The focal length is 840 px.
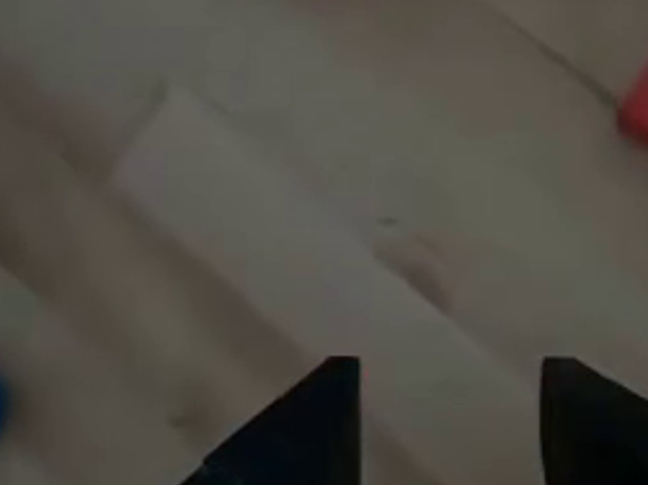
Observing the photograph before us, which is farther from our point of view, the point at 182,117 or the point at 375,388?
the point at 182,117

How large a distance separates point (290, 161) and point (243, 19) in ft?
0.19

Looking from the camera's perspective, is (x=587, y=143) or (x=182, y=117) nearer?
(x=587, y=143)

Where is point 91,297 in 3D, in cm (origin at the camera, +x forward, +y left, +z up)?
(31.6, 8.5, -2.1)

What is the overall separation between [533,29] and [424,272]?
9.1 cm

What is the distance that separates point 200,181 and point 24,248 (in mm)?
74

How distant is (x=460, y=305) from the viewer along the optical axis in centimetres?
28.1

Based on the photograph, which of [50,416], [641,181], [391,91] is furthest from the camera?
[50,416]

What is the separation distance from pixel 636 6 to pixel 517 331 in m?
0.12

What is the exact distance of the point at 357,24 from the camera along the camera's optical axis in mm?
301

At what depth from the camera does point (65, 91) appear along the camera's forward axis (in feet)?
1.07

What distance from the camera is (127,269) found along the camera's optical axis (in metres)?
0.31

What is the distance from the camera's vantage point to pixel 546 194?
10.93 inches

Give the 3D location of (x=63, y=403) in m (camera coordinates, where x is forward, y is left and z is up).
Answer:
(0.315, 0.095, -0.059)

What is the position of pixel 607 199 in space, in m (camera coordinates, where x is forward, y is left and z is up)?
(0.272, -0.094, 0.014)

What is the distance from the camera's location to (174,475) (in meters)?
0.30

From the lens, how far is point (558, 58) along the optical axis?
281 mm

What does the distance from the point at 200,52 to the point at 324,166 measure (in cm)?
6.5

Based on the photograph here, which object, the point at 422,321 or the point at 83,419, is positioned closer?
the point at 422,321

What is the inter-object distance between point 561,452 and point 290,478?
0.126ft

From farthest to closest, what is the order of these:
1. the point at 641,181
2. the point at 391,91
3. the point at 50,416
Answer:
the point at 50,416
the point at 391,91
the point at 641,181

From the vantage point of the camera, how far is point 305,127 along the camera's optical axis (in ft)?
0.99

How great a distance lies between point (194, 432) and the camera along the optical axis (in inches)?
11.83
